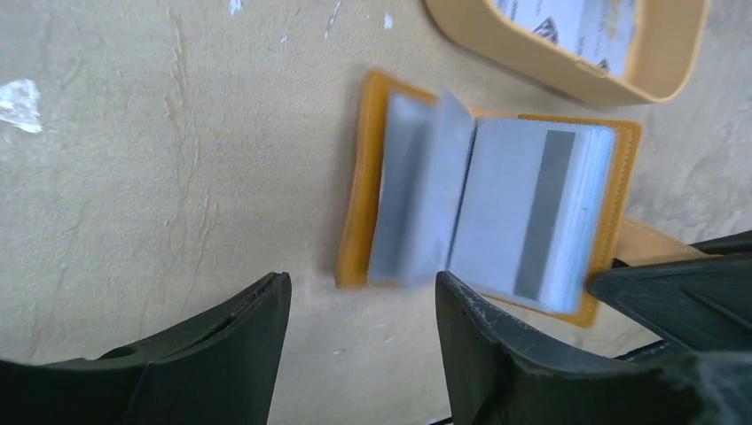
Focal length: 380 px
**Question:** How far should you strafe to line up with the tan tray located at [471, 21]? Round it.
**Answer:** Right 5 cm

**Question:** What is the forward (approach-axis) distance from the jaw tips to the tan tray located at [471, 21]? Round it.
**Answer:** 10 cm

